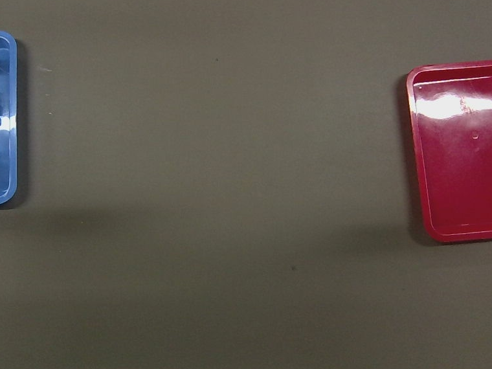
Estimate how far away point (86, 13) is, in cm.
88.7
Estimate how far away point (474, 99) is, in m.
0.866
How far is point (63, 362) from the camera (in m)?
0.815
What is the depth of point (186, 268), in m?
0.837
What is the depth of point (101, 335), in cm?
81.9
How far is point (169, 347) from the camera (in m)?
0.816
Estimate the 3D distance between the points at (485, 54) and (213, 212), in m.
0.623
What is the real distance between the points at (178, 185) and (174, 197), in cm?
2.4
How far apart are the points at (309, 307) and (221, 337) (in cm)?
17.4
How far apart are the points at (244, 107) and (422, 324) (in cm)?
52.3
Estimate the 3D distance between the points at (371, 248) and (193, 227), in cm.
33.8
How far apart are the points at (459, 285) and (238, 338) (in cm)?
42.7
